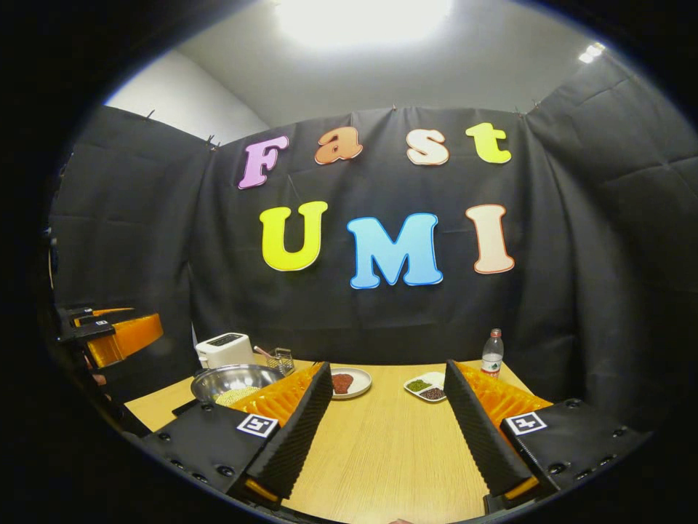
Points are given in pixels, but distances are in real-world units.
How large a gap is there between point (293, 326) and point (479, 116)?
2.773ft

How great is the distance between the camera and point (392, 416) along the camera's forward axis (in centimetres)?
30.6

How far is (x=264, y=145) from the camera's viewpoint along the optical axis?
540 mm

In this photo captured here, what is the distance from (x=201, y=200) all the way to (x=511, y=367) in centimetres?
103.9

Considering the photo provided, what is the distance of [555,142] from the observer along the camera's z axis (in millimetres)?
337

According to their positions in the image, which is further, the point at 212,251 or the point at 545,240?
the point at 212,251

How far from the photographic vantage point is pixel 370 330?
0.563 m

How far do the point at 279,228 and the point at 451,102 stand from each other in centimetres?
67.8

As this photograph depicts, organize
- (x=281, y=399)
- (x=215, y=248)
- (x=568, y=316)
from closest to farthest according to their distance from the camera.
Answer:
1. (x=281, y=399)
2. (x=568, y=316)
3. (x=215, y=248)

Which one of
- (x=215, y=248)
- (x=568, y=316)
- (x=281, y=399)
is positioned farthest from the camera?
(x=215, y=248)

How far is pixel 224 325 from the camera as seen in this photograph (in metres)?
0.712

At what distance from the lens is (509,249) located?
473 mm

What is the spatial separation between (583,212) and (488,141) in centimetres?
36.4

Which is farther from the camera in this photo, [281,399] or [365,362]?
[365,362]

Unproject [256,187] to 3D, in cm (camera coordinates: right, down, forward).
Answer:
(-26.6, -23.3, 58.8)

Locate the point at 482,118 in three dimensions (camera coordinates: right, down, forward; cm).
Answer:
(33.8, -45.2, 44.4)

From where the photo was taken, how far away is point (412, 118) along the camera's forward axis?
0.499 meters

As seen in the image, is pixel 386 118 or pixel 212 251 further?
pixel 212 251

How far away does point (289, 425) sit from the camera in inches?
2.58

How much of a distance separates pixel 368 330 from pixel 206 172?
0.672 m

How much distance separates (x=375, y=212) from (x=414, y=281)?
0.209 m

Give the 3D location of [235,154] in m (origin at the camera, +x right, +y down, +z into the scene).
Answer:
(-0.331, -0.333, 0.532)

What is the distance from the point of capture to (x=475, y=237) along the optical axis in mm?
492
